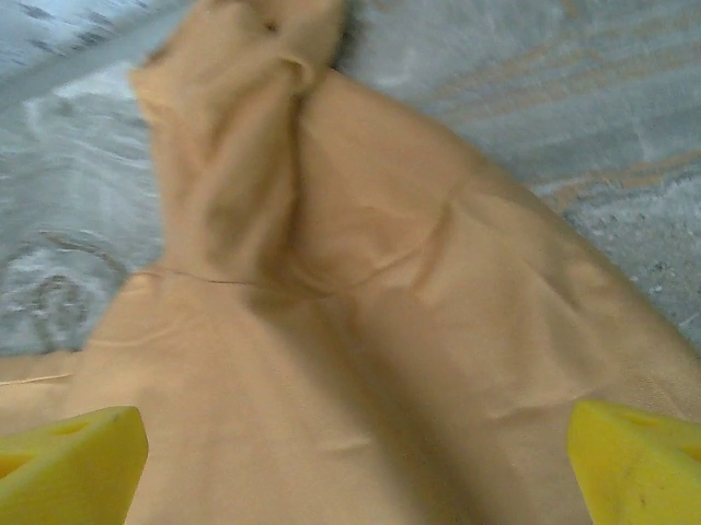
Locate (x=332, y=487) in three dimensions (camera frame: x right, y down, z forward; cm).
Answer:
(-0.7, 7.8, 14.8)

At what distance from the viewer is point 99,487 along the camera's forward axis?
0.250 feet

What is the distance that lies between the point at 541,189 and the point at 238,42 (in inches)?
5.11

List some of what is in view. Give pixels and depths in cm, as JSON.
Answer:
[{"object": "twisted sleeve", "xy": [241, 132], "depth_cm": 16.6}, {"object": "cloth", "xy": [362, 306], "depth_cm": 16.1}]

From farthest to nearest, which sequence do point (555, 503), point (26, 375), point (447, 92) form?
1. point (26, 375)
2. point (447, 92)
3. point (555, 503)

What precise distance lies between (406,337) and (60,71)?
0.262m

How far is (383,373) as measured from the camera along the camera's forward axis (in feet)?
0.507

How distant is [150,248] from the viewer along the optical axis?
0.210 m

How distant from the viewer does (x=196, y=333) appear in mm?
193

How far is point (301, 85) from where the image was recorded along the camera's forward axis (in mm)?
171

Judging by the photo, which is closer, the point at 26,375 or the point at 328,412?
the point at 328,412

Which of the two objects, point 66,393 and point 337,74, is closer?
point 337,74

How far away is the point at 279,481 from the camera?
170 millimetres

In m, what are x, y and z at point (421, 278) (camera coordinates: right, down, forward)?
(0.025, 0.005, 0.153)

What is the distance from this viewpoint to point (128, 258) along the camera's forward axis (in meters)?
0.216

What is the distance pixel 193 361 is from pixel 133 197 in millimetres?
92

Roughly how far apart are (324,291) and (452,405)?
6.2 cm

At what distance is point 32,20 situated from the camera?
0.807 ft
